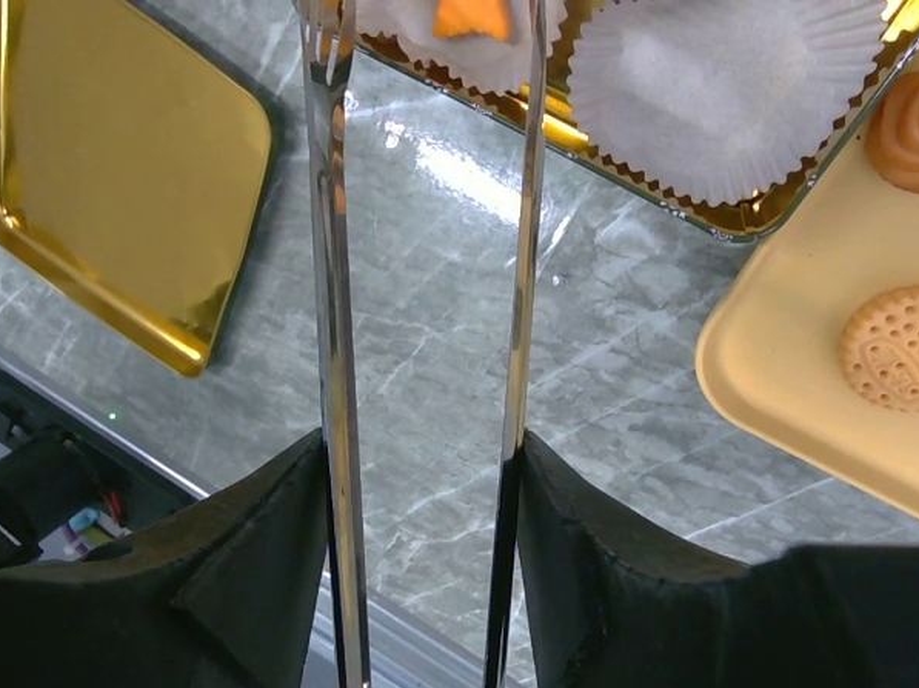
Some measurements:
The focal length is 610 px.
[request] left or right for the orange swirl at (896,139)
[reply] right
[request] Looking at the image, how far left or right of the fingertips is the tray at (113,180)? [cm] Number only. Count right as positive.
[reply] -18
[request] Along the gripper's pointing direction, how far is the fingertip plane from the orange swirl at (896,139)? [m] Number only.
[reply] 0.09
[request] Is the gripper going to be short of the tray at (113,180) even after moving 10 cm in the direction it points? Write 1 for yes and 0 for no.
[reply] 1
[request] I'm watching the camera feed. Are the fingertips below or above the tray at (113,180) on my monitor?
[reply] below
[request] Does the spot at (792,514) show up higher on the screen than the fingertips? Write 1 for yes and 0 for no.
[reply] 0
